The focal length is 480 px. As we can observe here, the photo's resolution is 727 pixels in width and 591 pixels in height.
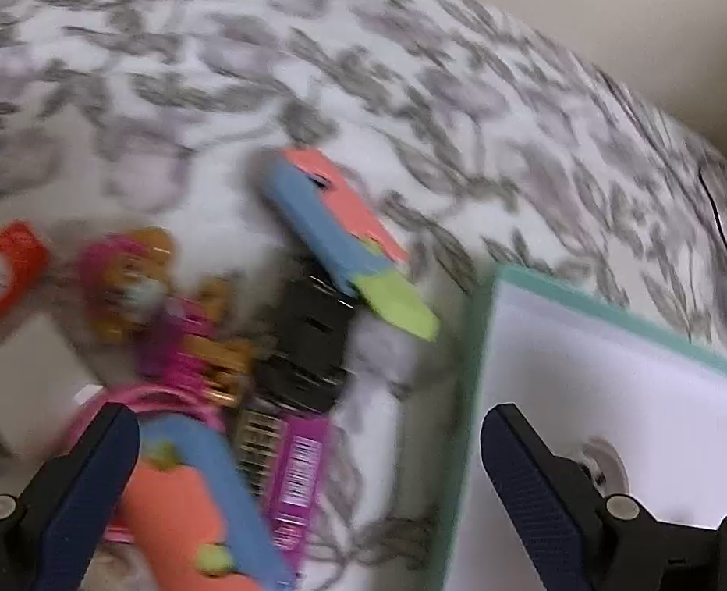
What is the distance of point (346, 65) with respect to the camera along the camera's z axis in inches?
11.16

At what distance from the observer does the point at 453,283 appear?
0.244 meters

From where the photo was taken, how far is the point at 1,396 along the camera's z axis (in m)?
0.131

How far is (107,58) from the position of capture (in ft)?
0.748

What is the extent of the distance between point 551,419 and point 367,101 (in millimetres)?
209

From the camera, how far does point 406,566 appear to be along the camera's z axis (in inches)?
7.16

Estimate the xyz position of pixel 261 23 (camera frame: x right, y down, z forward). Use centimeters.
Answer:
(-6.4, -18.1, 27.8)

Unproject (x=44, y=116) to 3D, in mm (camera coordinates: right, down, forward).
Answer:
(-169, -96, 203)

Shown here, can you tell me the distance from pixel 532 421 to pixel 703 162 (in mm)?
427

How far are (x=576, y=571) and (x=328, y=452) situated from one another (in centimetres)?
13.4

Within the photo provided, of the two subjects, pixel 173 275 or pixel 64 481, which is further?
pixel 173 275

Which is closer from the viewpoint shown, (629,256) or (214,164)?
(214,164)

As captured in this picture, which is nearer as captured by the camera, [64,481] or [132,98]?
[64,481]

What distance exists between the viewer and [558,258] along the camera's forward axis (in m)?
0.278

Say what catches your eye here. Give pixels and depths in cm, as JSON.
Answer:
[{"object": "purple pack", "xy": [301, 461], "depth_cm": 17.6}, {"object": "teal-rimmed white tray", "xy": [473, 368], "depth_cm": 20.5}, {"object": "orange-and-blue toy", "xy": [192, 532], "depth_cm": 12.8}]

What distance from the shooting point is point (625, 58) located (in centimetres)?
43.4

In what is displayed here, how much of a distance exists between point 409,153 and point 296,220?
9.6 cm

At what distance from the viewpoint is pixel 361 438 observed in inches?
7.80
